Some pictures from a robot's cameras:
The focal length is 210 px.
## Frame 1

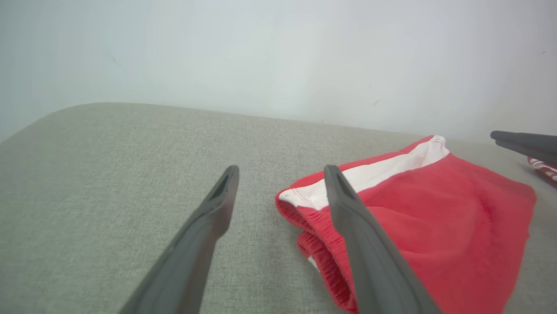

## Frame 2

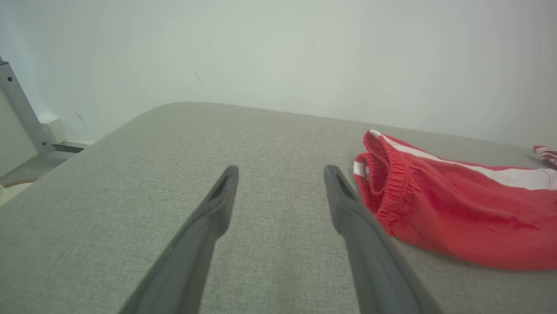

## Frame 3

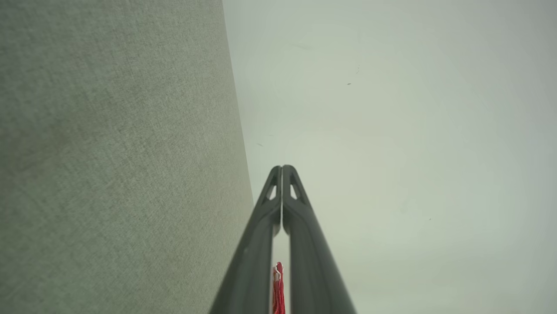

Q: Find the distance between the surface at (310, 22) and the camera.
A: 0.433 metres.
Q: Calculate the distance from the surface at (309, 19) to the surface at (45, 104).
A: 0.466 metres.
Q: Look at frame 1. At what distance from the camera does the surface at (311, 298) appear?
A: 0.148 metres.
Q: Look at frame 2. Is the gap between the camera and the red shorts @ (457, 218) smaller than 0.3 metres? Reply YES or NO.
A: YES.
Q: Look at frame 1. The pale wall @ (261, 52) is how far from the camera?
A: 0.428 metres.
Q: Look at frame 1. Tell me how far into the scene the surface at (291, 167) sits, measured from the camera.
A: 0.249 metres.
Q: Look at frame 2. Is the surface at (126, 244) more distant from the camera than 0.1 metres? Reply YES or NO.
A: YES.
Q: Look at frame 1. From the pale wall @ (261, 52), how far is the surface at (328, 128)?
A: 0.215 metres.
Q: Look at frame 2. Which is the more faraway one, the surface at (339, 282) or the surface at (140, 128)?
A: The surface at (140, 128).
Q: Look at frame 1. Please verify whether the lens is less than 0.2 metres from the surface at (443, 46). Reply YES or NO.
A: NO.
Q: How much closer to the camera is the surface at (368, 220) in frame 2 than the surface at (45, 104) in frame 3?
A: 0.026 metres.
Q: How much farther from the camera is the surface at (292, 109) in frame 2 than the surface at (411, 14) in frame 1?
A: 0.229 metres.
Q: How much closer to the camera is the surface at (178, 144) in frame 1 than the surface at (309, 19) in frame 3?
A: 0.175 metres.
